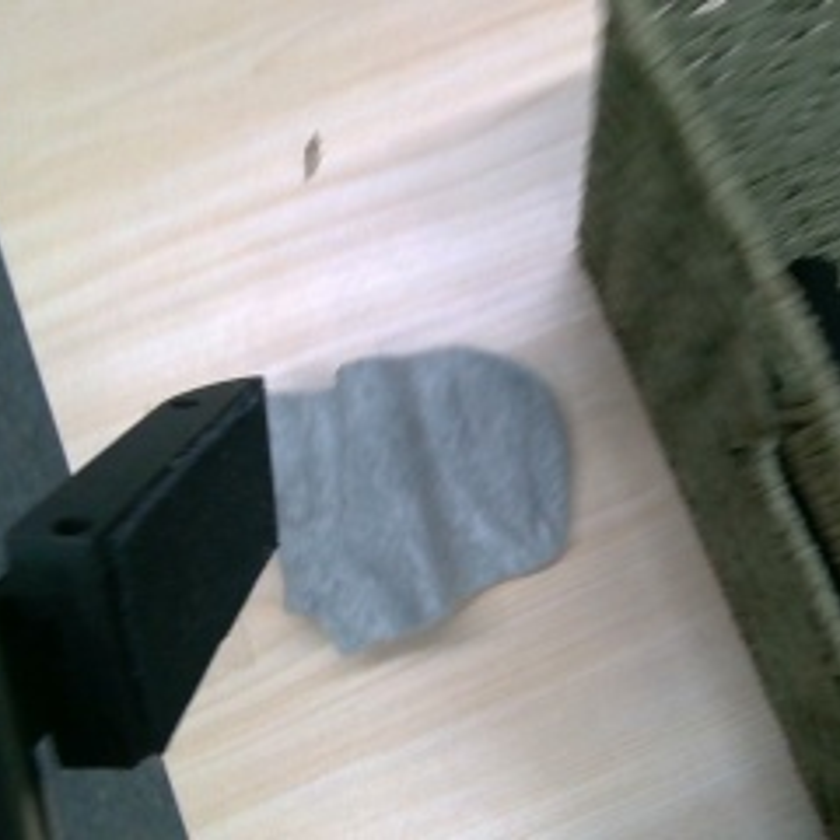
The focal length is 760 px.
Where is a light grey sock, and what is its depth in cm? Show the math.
Location: (418, 453)
Opposite edges: (407, 358), (438, 622)
Apparent size = √((438 - 407)² + (622 - 358)²) = 266 px
True size ≈ 8.4 cm
Depth = focal length · true size / apparent size = 760 · 8.4 / 266 = 24.0 cm
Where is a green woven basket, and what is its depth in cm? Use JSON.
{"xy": [799, 113], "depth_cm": 22.7}
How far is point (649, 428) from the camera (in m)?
0.250
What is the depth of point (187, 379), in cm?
25.3
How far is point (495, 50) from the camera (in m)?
0.273
